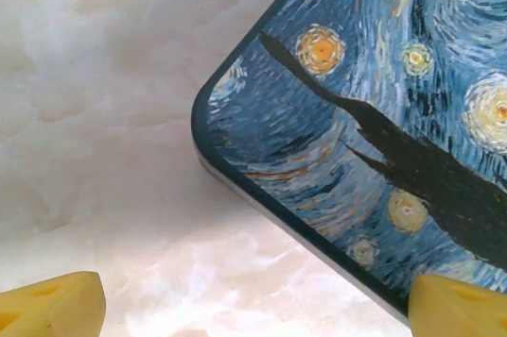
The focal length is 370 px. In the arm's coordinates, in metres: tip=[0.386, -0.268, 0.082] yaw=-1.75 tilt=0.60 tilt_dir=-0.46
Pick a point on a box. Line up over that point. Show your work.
Box: at (410, 117)
Where the gripper would land: (225, 256)
Error right in the picture ≈ 0.040 m
Error up in the picture ≈ 0.045 m
Picture right, in the arm's axes = (cos(yaw), sin(yaw)) = (cos(-1.75), sin(-1.75)) = (-0.178, -0.984)
Picture up, in the arm's axes = (-sin(yaw), cos(yaw)) = (0.984, -0.178)
Move = error right × picture right + error up × picture up = 0.040 × (-0.178, -0.984) + 0.045 × (0.984, -0.178) = (0.037, -0.047) m
Target = tip + move = (0.386, -0.268) + (0.037, -0.047) = (0.423, -0.315) m
Distance to move = √(0.037² + (-0.047)²) = 0.060 m
Lined up before moving (within 0.02 m)? 0.060 ≥ 0.02, so no
